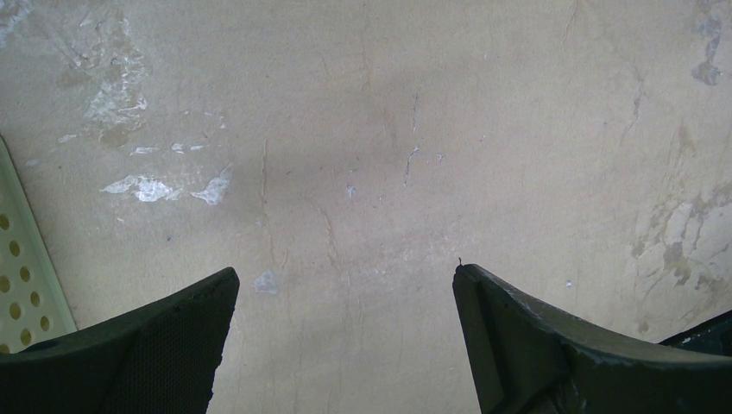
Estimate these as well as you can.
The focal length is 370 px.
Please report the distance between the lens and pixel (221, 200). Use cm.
23.5 cm
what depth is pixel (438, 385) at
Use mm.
300 mm
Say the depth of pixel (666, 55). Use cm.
31.5 cm
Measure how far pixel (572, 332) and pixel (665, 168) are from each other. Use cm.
34.2 cm
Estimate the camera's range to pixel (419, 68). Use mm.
258 mm
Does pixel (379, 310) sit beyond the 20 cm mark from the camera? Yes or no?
yes
